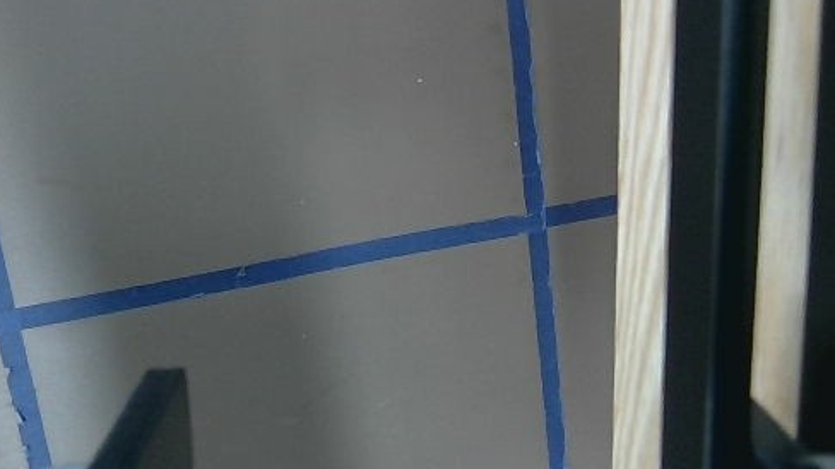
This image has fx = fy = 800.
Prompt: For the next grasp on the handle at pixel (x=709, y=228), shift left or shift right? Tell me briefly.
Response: right

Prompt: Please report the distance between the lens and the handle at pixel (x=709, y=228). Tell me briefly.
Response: Looks like 0.109 m.

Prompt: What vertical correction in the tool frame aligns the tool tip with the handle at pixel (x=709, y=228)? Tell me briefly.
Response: Target offset 0.043 m up.

